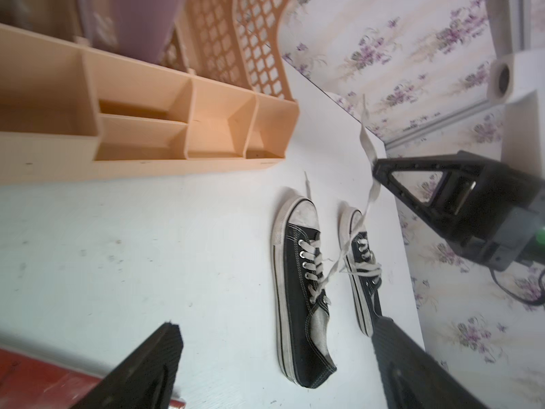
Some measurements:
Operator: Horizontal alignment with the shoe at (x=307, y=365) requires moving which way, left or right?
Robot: right
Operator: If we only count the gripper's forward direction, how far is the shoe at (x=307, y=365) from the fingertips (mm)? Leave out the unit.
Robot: 121
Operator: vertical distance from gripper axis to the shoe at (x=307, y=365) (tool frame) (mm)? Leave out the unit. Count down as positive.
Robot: 238
